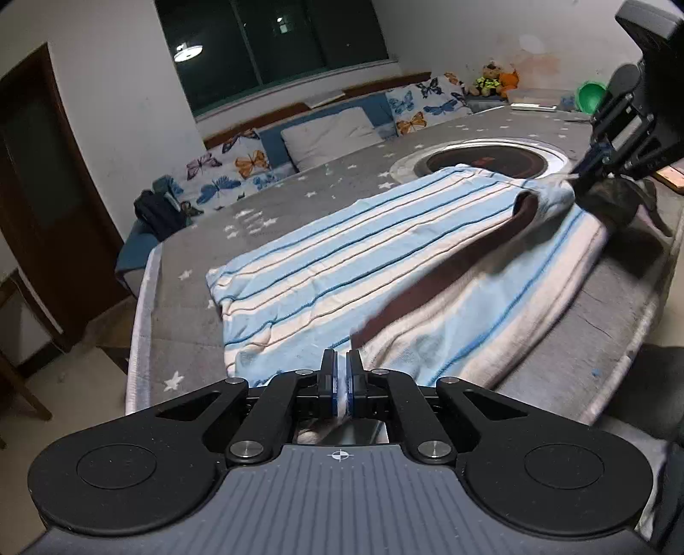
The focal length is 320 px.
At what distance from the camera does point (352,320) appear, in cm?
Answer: approximately 22.4 centimetres
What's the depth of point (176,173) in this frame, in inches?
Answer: approximately 62.7 inches
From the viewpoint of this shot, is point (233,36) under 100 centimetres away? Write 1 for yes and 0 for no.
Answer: 0
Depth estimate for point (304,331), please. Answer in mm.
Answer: approximately 226 millimetres
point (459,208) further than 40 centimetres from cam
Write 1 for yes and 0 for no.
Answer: 0
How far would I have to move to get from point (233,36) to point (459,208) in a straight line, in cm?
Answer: approximately 282.1 centimetres
